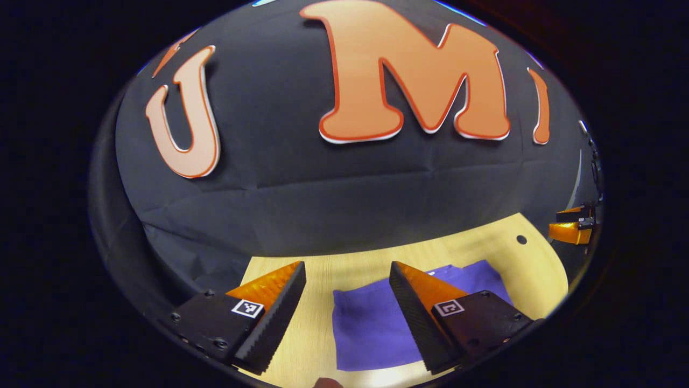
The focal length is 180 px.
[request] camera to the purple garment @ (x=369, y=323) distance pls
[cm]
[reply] Approximately 30.3 cm
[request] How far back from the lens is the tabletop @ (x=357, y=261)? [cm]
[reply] Approximately 49.0 cm
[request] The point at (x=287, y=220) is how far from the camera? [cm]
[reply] Approximately 37.1 cm
